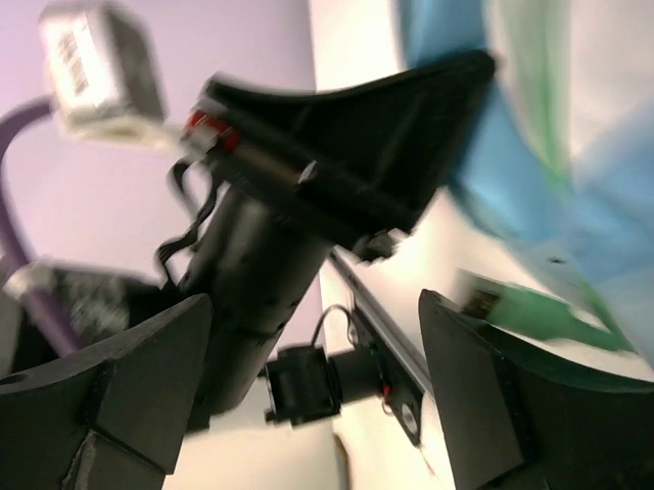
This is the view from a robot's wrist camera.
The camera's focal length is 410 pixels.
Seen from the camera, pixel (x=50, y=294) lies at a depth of 131 mm.
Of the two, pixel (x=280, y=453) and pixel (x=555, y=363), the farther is pixel (x=280, y=453).
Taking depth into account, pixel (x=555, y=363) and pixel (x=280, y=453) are 933 mm apart.
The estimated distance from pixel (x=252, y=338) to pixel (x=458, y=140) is 126 mm.
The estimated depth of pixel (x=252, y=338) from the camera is 186 mm.
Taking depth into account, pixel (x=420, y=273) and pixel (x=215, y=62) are 445 mm apart.
